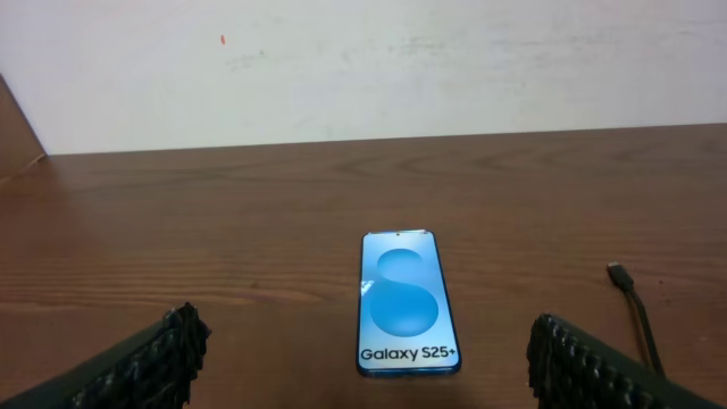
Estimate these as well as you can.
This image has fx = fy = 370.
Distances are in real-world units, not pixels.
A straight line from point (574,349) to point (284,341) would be 24.8 cm long.
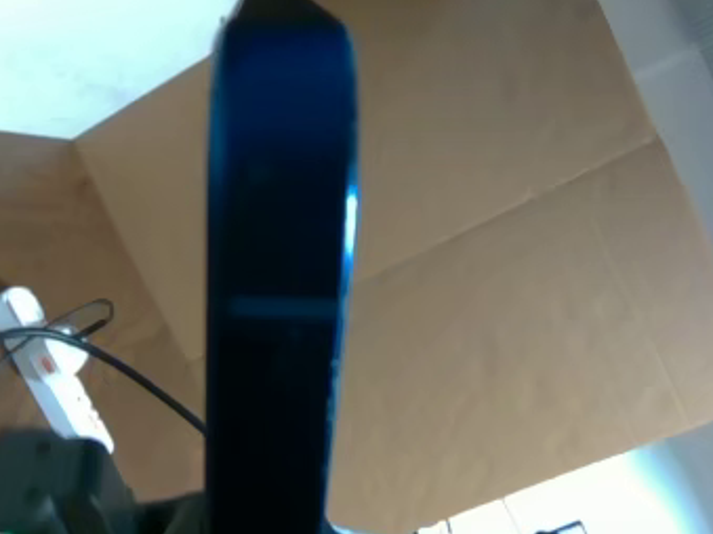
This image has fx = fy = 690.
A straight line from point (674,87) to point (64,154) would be 337.0 cm long.
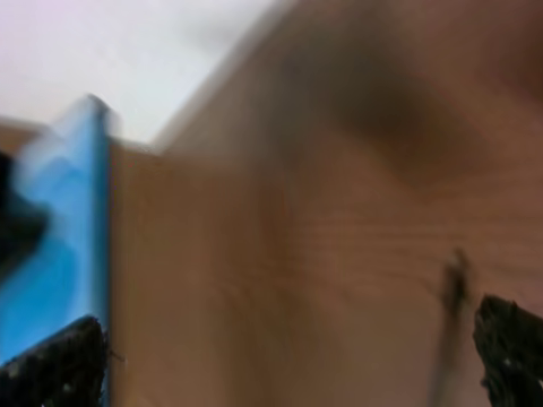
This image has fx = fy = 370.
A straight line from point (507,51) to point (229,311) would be 38.8 cm long.
